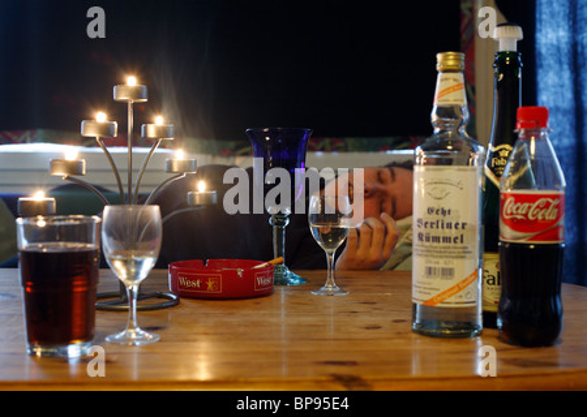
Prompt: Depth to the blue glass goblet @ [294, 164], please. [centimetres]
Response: Around 138.1 cm.

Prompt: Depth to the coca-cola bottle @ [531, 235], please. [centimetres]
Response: Around 91.9 cm.

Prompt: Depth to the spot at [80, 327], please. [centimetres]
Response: Around 90.9 cm.

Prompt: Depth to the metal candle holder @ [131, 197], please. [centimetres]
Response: Around 119.2 cm.

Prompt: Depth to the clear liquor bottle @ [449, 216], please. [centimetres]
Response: Around 94.5 cm.

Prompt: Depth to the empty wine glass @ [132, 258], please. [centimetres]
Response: Around 93.1 cm.

